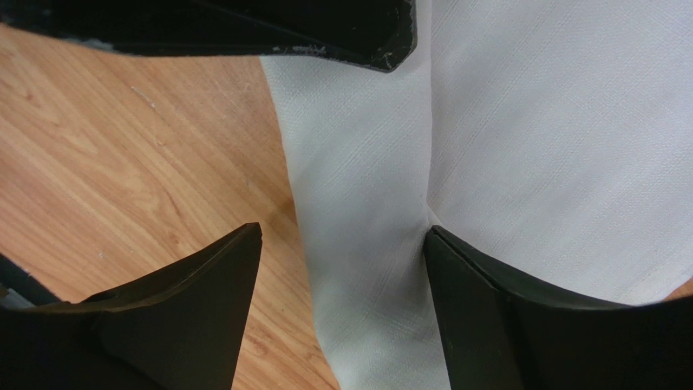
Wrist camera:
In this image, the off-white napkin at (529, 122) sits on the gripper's right.
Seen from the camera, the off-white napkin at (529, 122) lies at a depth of 5.7 inches.
